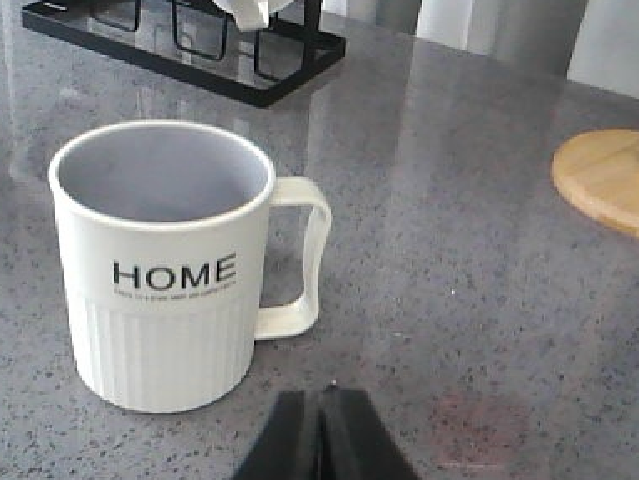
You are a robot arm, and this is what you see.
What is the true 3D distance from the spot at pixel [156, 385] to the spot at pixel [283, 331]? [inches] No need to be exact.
3 inches

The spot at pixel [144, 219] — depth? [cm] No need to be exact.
36 centimeters

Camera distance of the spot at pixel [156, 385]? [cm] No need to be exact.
32 centimeters

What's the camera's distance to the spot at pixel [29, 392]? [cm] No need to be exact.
34 centimeters

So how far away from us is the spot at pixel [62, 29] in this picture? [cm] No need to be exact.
62 centimeters

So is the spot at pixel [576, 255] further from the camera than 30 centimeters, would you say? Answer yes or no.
yes

